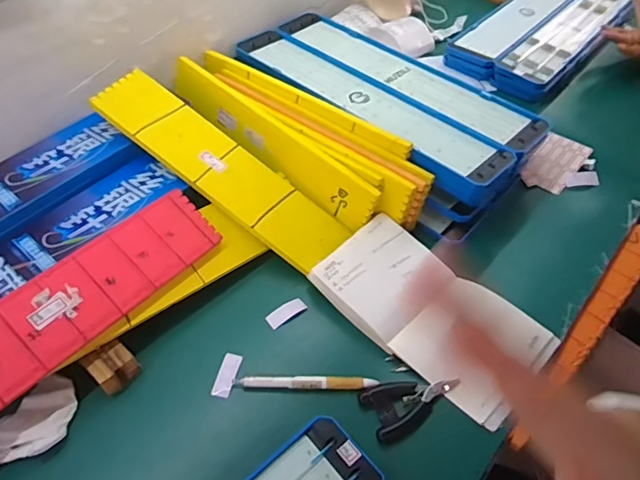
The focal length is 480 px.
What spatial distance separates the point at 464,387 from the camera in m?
0.48

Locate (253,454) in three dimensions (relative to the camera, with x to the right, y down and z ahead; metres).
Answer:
(-0.062, 0.199, 0.448)

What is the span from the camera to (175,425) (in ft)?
1.52

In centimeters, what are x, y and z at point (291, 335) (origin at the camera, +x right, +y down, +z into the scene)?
(-3.1, 10.4, 52.5)

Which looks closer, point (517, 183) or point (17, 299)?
point (17, 299)

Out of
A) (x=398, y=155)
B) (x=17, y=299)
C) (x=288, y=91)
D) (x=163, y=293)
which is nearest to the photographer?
(x=17, y=299)

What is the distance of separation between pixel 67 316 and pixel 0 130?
23.8 cm

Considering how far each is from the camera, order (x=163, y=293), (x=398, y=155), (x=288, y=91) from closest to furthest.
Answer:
(x=163, y=293) < (x=398, y=155) < (x=288, y=91)

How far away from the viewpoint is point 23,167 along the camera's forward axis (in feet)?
1.81

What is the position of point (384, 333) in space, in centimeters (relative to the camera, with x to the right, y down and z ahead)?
(6.8, 9.7, 50.8)

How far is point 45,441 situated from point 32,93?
0.37 metres

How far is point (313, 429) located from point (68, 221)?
344 mm

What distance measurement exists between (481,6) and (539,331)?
2.734 ft

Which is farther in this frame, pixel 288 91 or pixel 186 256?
pixel 288 91

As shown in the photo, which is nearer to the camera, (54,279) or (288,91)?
(54,279)

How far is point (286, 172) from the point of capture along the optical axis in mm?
627

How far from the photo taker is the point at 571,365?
50.1 cm

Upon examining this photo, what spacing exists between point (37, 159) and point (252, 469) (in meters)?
0.42

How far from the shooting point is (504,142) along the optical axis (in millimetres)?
623

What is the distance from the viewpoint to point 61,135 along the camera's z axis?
1.929 feet

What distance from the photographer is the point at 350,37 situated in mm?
792

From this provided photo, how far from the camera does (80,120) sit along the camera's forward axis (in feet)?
1.97

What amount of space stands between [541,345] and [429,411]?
136 mm
